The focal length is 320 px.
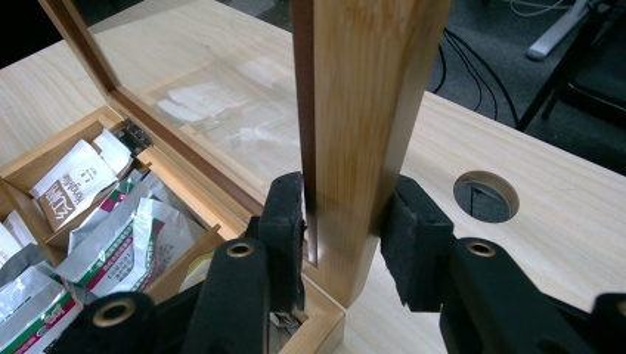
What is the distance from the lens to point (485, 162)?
0.917 feet

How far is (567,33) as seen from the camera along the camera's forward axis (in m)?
1.390

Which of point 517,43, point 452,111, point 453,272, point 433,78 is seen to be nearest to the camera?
point 453,272

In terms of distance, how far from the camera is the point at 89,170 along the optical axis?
214mm

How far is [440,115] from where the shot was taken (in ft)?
1.034

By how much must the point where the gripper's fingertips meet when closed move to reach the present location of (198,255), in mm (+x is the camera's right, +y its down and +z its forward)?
(-70, 36, 59)

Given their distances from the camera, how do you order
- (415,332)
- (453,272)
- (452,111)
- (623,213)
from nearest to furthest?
(453,272) → (415,332) → (623,213) → (452,111)

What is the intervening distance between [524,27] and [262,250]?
183.6 centimetres

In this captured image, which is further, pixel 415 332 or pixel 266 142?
pixel 266 142

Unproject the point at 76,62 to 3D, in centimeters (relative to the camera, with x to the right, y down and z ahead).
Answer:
(-30.4, -14.7, 40.9)

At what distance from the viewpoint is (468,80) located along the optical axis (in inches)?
50.28

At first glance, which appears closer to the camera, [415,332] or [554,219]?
[415,332]

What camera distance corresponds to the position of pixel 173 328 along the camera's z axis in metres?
0.063

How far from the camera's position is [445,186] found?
26.8 centimetres

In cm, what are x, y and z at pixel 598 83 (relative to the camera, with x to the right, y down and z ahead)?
(57.4, -18.7, 63.8)

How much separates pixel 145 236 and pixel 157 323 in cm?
12.3

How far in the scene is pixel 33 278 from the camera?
0.154 metres

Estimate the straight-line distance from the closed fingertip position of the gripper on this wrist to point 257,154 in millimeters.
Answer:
199

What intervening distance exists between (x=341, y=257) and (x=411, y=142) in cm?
21.8

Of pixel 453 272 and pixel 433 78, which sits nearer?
pixel 453 272

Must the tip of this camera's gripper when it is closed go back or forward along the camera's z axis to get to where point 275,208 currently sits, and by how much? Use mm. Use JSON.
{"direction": "back", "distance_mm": 33}

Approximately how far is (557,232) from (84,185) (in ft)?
1.098

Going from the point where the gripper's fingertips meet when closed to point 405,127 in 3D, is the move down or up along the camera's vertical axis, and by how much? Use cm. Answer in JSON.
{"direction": "up", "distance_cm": 1.7}

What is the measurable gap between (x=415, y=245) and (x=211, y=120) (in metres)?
0.294

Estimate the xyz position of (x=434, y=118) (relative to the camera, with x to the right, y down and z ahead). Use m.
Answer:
(0.120, -0.057, 0.313)

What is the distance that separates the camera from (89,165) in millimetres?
217

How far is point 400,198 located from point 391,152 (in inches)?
0.82
